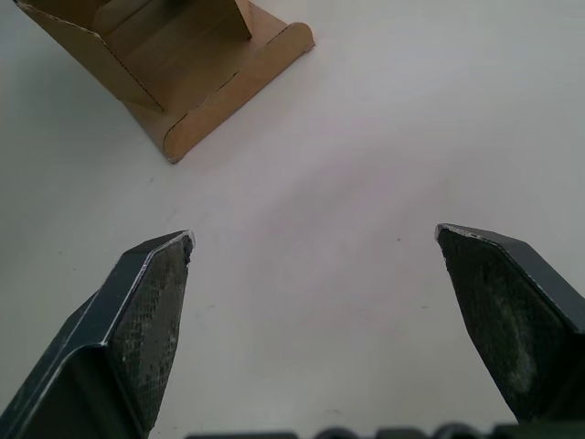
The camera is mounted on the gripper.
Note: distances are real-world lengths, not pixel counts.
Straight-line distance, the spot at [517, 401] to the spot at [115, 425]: 0.076 m.
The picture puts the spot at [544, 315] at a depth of 0.062 m.
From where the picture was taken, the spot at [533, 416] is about 0.066 m away.
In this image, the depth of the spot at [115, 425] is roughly 0.061 m.
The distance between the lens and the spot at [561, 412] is 0.061 m.
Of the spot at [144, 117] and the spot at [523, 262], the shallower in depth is the spot at [523, 262].
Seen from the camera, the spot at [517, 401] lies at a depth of 0.070 m.
